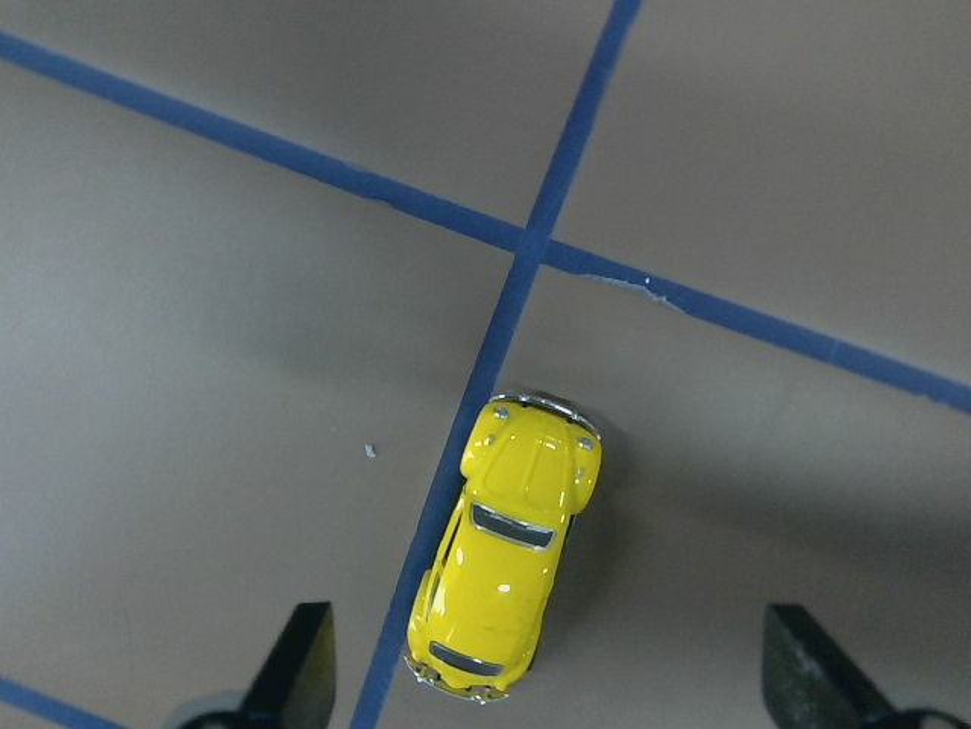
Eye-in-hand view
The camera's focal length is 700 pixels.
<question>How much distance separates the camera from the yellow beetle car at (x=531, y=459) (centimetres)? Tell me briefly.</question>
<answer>The yellow beetle car sits about 23.2 centimeters away.</answer>
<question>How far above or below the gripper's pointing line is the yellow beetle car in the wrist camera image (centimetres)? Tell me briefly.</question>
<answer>Target offset 1.9 centimeters up.</answer>
